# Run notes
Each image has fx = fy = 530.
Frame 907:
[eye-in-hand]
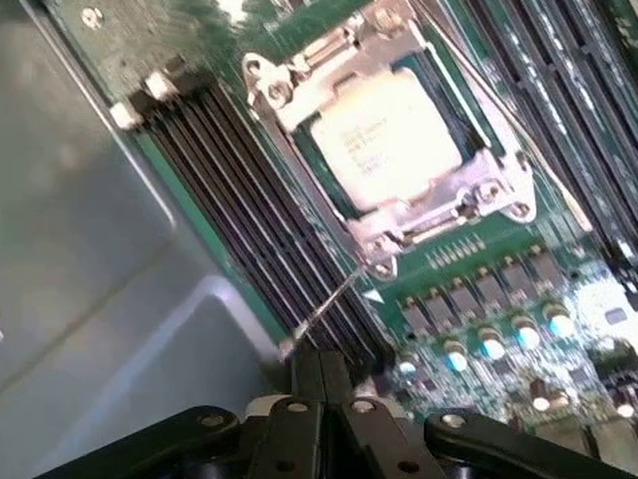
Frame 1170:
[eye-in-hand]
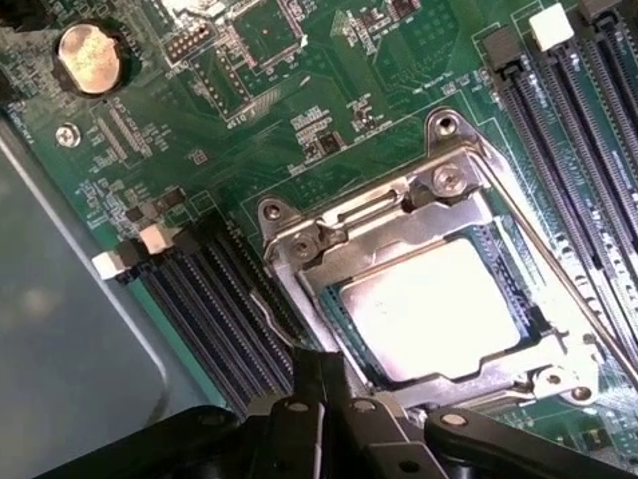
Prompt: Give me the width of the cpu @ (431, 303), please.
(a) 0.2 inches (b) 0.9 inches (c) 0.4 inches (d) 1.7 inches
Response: d

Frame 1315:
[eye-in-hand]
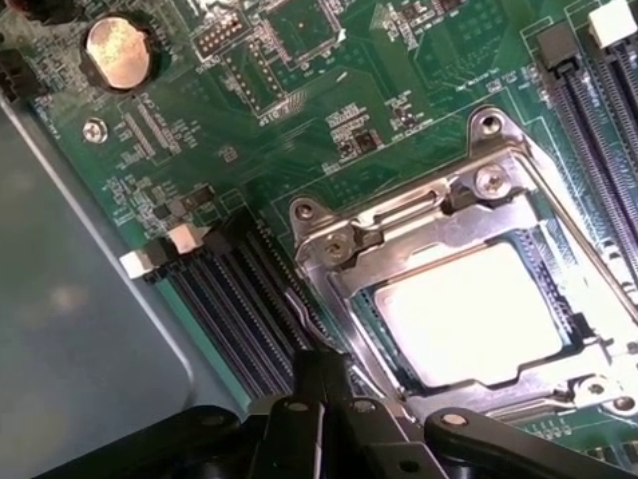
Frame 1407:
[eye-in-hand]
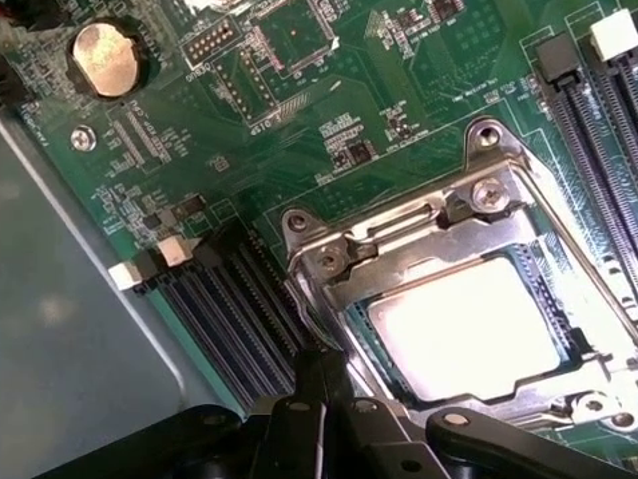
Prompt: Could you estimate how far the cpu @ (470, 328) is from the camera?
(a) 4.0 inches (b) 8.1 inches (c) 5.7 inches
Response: c

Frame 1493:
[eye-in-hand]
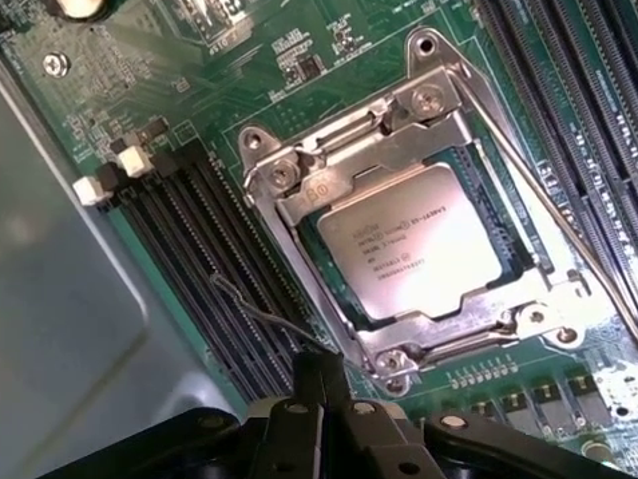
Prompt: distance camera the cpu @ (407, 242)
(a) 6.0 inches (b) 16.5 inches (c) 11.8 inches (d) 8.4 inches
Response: a

